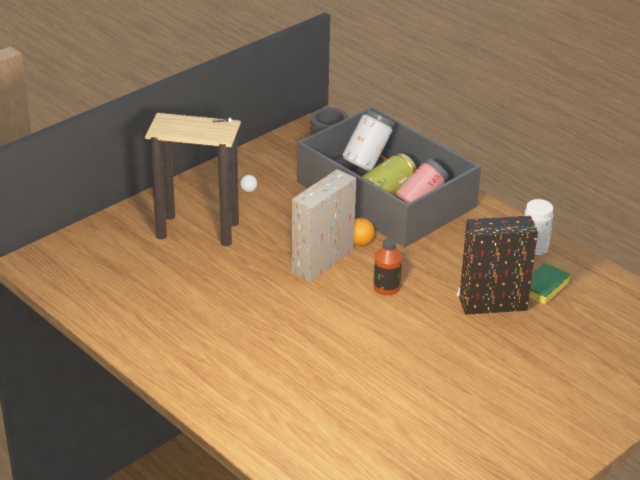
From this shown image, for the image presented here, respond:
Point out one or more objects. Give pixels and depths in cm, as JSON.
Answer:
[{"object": "bottle", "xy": [387, 268], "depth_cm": 307.8}]

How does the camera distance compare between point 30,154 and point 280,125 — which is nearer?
point 30,154

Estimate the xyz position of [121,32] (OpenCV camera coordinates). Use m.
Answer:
(-0.875, -0.915, 6.061)

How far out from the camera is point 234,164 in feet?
10.601

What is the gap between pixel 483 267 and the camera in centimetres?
299.8

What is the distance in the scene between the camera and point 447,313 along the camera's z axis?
307.5 centimetres

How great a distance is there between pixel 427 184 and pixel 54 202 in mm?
895

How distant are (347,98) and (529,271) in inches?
106.57

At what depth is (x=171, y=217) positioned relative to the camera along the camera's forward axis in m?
3.349

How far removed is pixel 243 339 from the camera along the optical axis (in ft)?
9.811

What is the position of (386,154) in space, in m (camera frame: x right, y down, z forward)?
(0.174, -0.223, 3.589)

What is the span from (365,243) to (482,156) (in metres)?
2.117

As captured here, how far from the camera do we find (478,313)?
3.074 metres

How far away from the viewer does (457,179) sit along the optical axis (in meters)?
3.302

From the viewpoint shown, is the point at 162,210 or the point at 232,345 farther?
the point at 162,210

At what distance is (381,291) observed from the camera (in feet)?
10.238

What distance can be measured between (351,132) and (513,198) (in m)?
1.636
